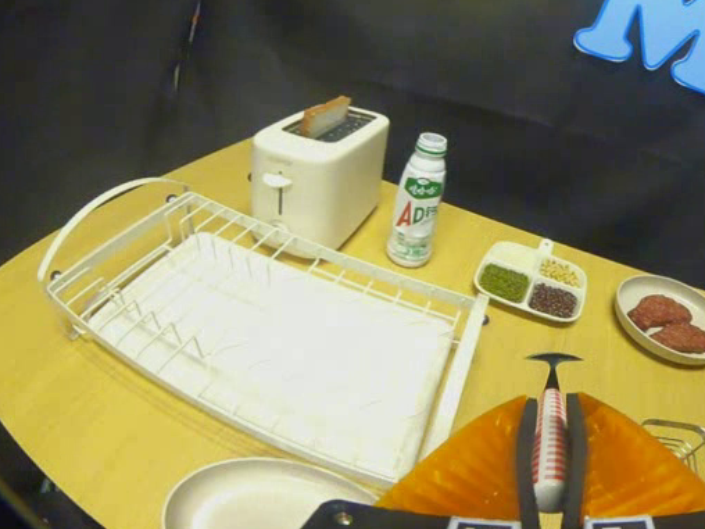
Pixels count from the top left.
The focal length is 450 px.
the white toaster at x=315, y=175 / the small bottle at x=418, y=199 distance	130 mm
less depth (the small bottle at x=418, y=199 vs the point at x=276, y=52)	The small bottle at x=418, y=199
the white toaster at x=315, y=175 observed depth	515 mm
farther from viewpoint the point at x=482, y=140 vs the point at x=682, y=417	The point at x=482, y=140
